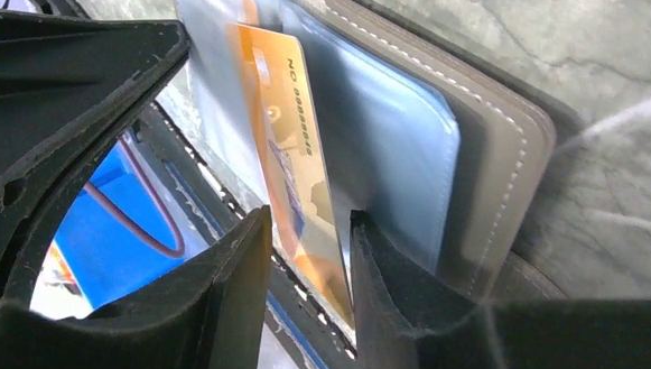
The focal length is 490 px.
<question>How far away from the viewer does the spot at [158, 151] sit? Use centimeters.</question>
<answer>roughly 38.8 cm</answer>
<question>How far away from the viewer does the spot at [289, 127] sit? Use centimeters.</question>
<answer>roughly 13.6 cm</answer>
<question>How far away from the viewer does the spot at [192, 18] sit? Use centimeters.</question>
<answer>roughly 16.9 cm</answer>
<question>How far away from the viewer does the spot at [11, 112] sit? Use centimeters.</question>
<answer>roughly 15.5 cm</answer>
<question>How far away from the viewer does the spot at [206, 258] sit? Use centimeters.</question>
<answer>roughly 10.2 cm</answer>
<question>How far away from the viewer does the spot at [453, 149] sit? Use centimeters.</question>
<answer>roughly 9.8 cm</answer>
